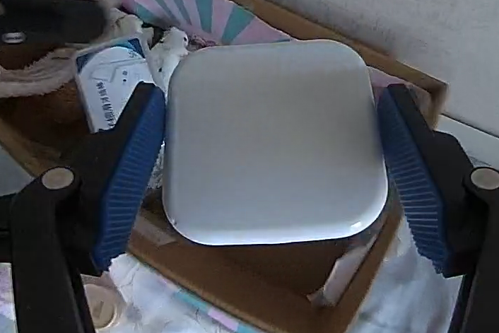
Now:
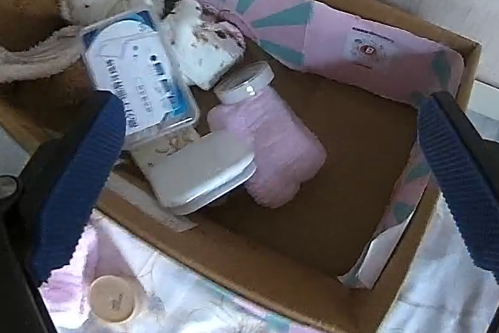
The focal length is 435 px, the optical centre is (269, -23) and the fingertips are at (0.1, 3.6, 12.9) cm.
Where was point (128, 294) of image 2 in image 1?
[108, 302]
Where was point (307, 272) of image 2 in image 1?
[278, 290]
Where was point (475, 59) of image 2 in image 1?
[442, 97]
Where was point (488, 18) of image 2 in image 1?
[457, 60]
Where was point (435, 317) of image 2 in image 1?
out of view
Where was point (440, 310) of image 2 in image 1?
[406, 332]
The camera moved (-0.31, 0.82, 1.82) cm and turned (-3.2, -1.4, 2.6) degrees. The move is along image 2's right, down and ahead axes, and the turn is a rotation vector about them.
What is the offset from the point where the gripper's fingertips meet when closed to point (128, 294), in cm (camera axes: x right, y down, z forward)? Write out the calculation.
Match in image 1: (108, 302)
Lens distortion: too large to triangulate
Estimated depth ≈ 19.9 cm
Right of the camera ≈ -8.4 cm
Down from the camera ≈ 18.9 cm
From the fingertips = (right, down, depth) − fingertips = (-8.4, 18.9, 19.9) − (0.1, 3.6, 12.9) = (-8.5, 15.3, 7.0) cm
Would the fingertips close on that exact spot? no
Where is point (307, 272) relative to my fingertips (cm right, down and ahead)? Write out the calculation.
Match in image 1: (278, 290)
Lens distortion: too large to triangulate
Estimated depth ≈ 20.5 cm
Right of the camera ≈ 2.2 cm
Down from the camera ≈ 16.7 cm
From the fingertips = (right, down, depth) − fingertips = (2.2, 16.7, 20.5) − (0.1, 3.6, 12.9) = (2.1, 13.1, 7.6) cm
Would the fingertips close on that exact spot? no
